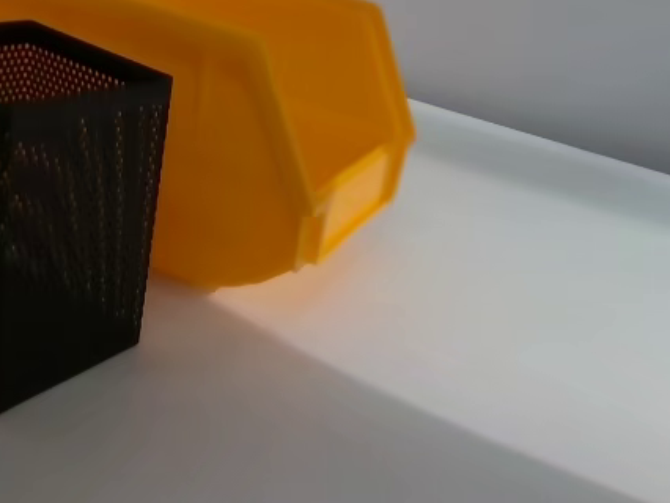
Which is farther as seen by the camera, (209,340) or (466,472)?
(209,340)

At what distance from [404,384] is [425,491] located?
0.065 meters

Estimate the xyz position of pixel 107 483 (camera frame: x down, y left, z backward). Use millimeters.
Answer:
(72, 70, -303)

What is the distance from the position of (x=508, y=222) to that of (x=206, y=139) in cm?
25.2

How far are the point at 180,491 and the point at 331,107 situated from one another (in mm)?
249

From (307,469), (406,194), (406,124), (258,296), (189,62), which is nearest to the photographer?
(307,469)

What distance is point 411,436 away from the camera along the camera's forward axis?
358 mm

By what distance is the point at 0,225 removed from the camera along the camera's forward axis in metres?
0.293

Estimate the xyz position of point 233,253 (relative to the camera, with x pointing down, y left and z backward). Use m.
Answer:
(0.001, 0.043, -0.408)

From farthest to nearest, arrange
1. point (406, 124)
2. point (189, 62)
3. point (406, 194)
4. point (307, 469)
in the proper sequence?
point (406, 194) → point (406, 124) → point (189, 62) → point (307, 469)

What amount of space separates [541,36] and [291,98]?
34.1cm

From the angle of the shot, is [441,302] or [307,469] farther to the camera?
[441,302]

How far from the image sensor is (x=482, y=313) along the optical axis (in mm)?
462

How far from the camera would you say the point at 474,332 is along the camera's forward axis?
17.45 inches

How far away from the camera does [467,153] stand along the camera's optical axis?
69.8cm

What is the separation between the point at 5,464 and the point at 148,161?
0.110 meters

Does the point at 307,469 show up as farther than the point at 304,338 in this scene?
No

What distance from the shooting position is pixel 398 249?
1.689 feet

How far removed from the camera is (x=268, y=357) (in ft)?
1.273

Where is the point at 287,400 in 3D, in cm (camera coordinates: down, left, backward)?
(5.6, 1.8, -36.3)

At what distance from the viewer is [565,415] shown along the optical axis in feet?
1.285

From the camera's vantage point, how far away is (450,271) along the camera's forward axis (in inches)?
19.75

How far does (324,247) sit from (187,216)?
60 mm
